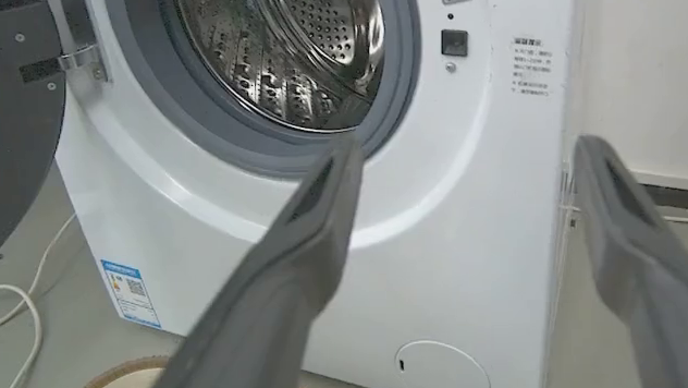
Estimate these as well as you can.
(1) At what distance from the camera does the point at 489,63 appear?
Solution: 16.3 inches
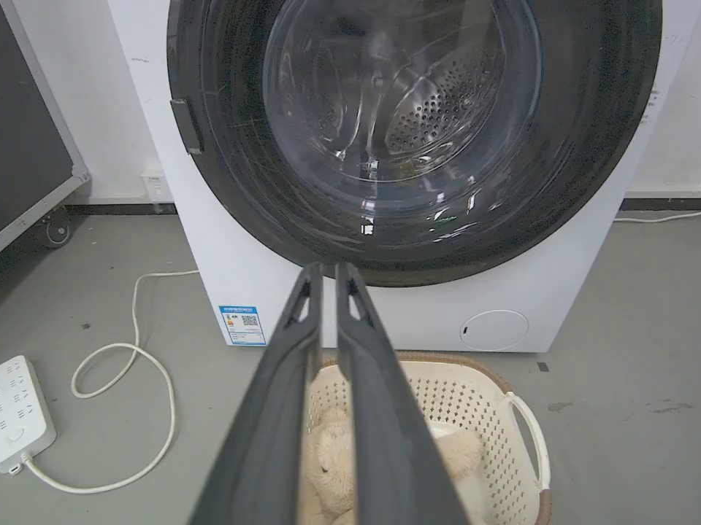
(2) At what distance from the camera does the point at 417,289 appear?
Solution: 22.8 inches
